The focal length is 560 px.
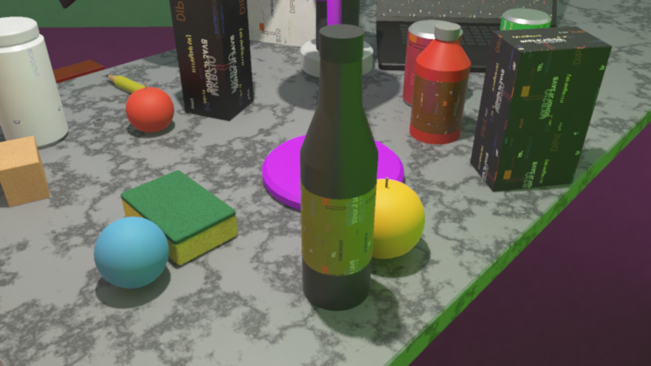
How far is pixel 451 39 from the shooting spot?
66.4 centimetres

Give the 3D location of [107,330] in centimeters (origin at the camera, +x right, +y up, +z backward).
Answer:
(-17.7, -12.0, -45.7)

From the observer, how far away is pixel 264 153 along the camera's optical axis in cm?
69.8

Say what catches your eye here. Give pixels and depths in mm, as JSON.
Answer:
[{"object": "box", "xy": [537, 106], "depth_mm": 577}, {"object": "bottle", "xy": [439, 88], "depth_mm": 678}]

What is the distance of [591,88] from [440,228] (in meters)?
0.212

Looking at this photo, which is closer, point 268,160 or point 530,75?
point 530,75

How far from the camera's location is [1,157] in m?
0.597

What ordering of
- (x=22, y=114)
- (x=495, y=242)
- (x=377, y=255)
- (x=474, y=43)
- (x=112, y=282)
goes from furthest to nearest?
(x=474, y=43), (x=22, y=114), (x=495, y=242), (x=377, y=255), (x=112, y=282)

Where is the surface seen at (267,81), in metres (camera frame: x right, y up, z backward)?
(-0.093, 0.160, -0.889)

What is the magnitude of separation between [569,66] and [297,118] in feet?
1.177

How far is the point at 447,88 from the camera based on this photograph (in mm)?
678

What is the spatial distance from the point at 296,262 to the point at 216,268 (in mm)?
75

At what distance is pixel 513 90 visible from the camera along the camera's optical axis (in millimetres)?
562

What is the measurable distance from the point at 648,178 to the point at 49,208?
222.2 cm

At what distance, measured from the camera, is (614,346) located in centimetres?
148.7

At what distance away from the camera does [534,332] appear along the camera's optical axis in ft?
5.012

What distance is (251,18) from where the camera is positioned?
1.028m

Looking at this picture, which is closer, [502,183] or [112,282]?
[112,282]
